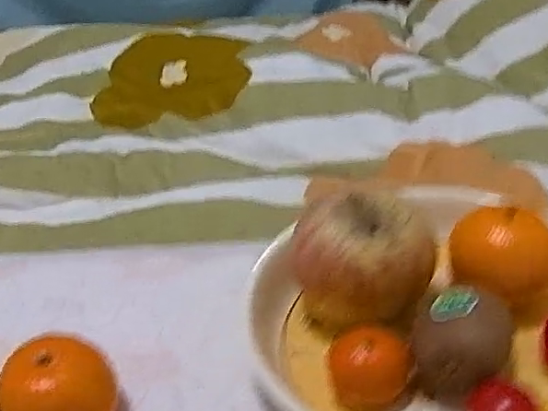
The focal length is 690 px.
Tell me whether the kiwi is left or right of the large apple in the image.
right

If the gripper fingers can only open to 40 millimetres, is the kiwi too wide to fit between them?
yep

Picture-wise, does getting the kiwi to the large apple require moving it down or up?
up

